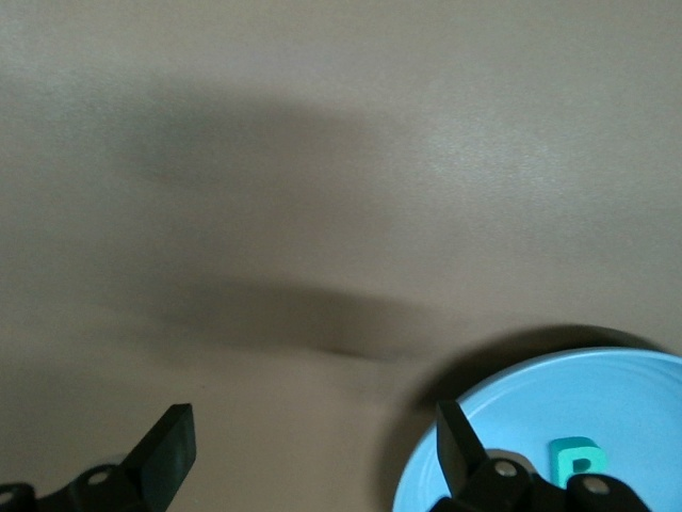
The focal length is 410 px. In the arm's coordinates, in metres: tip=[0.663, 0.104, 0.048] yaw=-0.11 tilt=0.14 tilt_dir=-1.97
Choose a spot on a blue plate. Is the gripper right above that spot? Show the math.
Blue plate: pixel (614, 397)
Where the gripper would land: (325, 349)
Offset right in the picture ≈ 0.150 m
Offset up in the picture ≈ -0.026 m
Picture right, in the arm's axes = (cos(yaw), sin(yaw)) = (cos(-0.11), sin(-0.11)) = (0.994, -0.110)
Picture up, in the arm's axes = (-sin(yaw), cos(yaw)) = (0.110, 0.994)
Move = offset right × picture right + offset up × picture up = 0.150 × (0.994, -0.110) + (-0.026) × (0.110, 0.994) = (0.146, -0.042) m
Goal = tip + move = (0.663, 0.104) + (0.146, -0.042) = (0.809, 0.062) m
Length of the move = √(0.146² + (-0.042)²) = 0.152 m
Lined up (within 0.02 m)? 0.152 ≥ 0.02, so no
